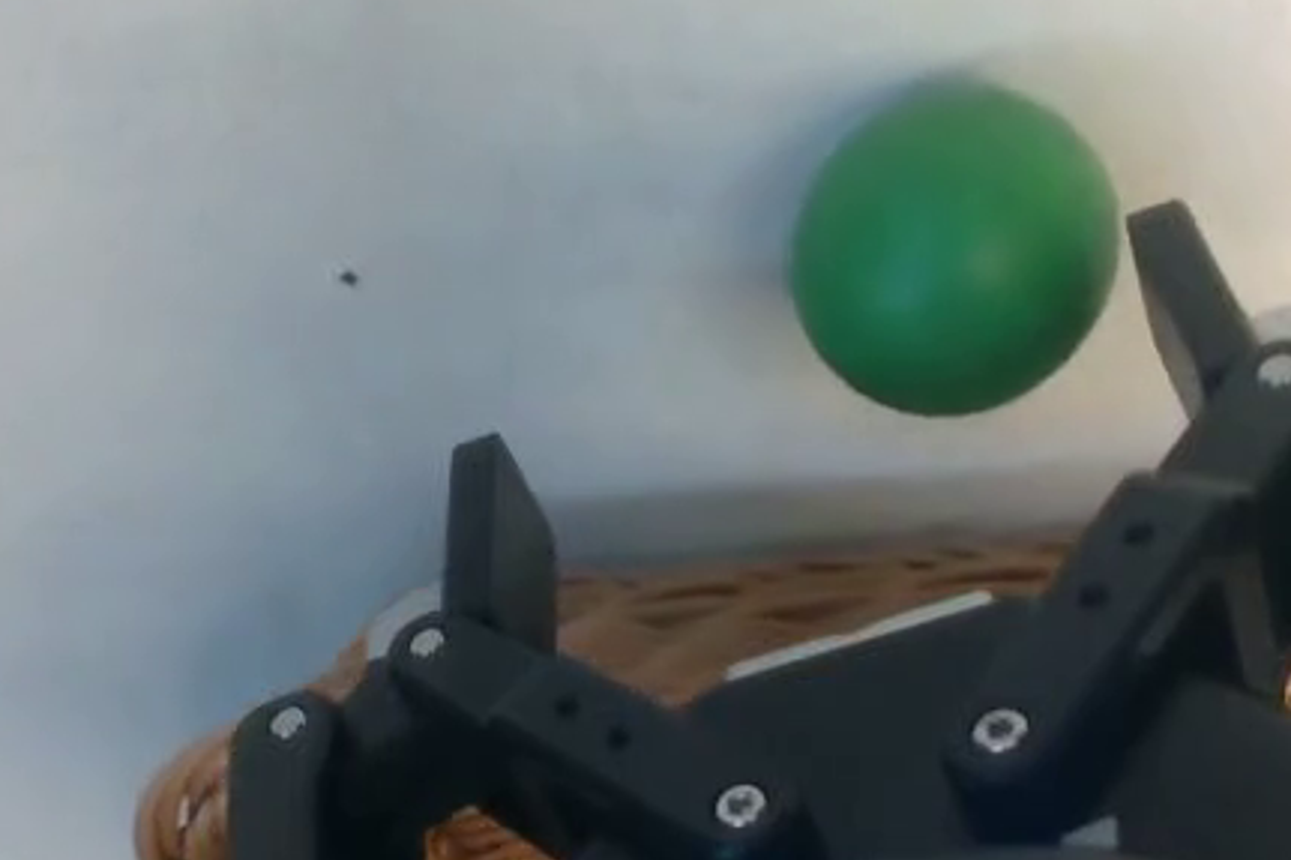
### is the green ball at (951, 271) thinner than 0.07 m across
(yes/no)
yes

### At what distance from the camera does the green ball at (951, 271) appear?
0.235 m

